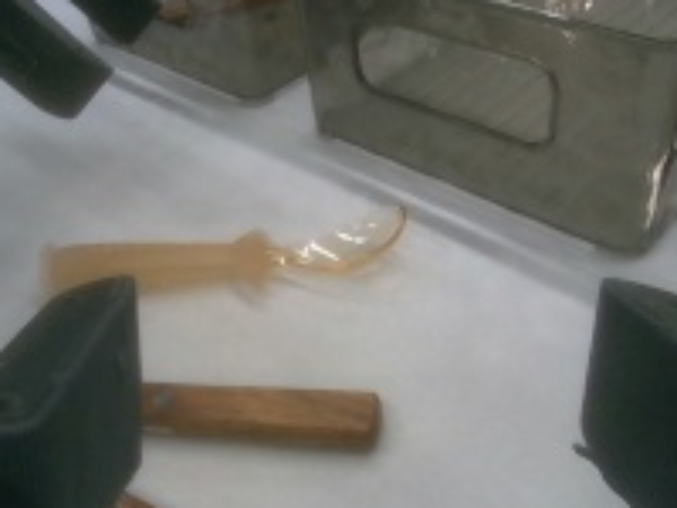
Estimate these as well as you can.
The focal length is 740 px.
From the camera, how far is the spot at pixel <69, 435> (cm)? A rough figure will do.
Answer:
7
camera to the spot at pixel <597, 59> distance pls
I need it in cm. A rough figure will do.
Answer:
21
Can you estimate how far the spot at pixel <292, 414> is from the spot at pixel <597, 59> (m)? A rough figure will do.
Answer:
0.13
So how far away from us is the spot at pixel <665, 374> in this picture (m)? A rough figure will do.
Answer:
0.09
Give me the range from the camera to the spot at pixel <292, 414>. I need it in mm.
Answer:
200
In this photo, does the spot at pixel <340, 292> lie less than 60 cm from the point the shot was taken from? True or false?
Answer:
True.
